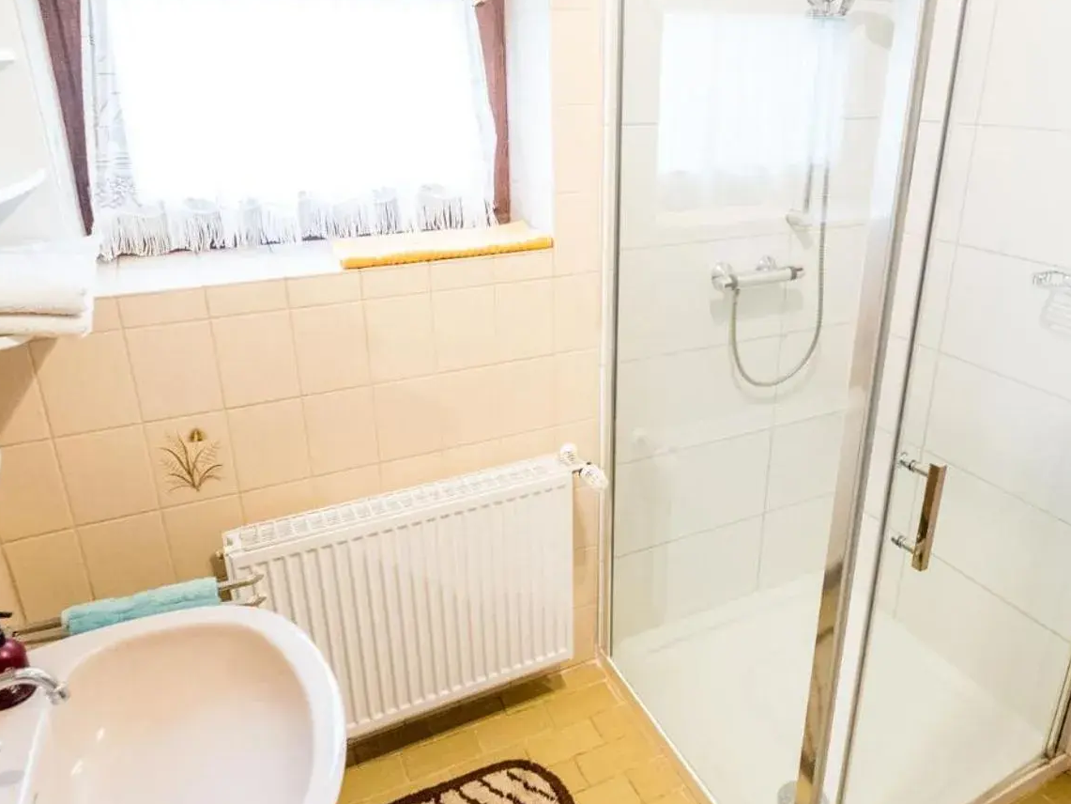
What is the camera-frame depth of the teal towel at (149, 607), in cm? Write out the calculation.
Edges: (60, 623), (219, 588)
Actual span parallel to the image plane: about 27.6 cm
Span in pixels = sqrt((219 - 60)^2 + (623 - 588)^2) = 163 px
Focal length: about 780 px
Distance = focal length * actual span / span in pixels = 780 * 27.6 / 163 = 132.1 cm
